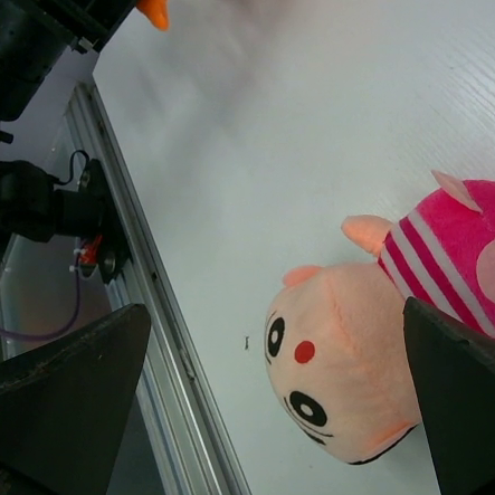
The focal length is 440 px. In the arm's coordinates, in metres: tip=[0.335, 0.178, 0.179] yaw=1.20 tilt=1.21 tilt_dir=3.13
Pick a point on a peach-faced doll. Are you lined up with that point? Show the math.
Peach-faced doll: pixel (378, 357)
Where the gripper would land if lowered vertically: (462, 322)
Gap right in the picture ≈ -0.009 m
Gap up in the picture ≈ -0.018 m
Picture right, in the arm's axes = (cos(yaw), sin(yaw)) = (cos(1.20), sin(1.20)) = (0.362, 0.932)
Picture up, in the arm's axes = (-sin(yaw), cos(yaw)) = (-0.932, 0.362)
Move = gap right · picture right + gap up · picture up = -0.009 · (0.362, 0.932) + (-0.018) · (-0.932, 0.362) = (0.014, -0.015) m
Target = tip + move = (0.335, 0.178) + (0.014, -0.015) = (0.349, 0.163) m
Distance to move = √(0.014² + (-0.015)²) = 0.021 m
Lined up (within 0.02 m)? 0.021 ≥ 0.02, so no
